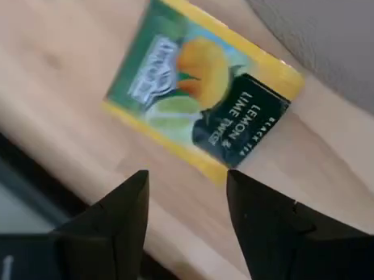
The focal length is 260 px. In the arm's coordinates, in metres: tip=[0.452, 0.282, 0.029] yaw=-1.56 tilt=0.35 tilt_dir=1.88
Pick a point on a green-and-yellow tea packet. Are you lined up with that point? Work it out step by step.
Green-and-yellow tea packet: pixel (199, 111)
Going straight down, the gripper lands at: (204, 151)
Offset right in the image ~ -0.003 m
Offset up in the image ~ 0.021 m
Image right, in the arm's axes = (cos(yaw), sin(yaw)) = (cos(-1.56), sin(-1.56)) = (0.011, -1.000)
Image up, in the arm's axes = (-sin(yaw), cos(yaw)) = (1.000, 0.011)
Move = offset right * image right + offset up * image up = -0.003 * (0.011, -1.000) + 0.021 * (1.000, 0.011) = (0.021, 0.003) m
Goal = tip + move = (0.452, 0.282) + (0.021, 0.003) = (0.473, 0.285) m
Distance to move = sqrt(0.021**2 + 0.003**2) = 0.021 m
Lined up (within 0.02 m)? 0.021 >= 0.02, so no
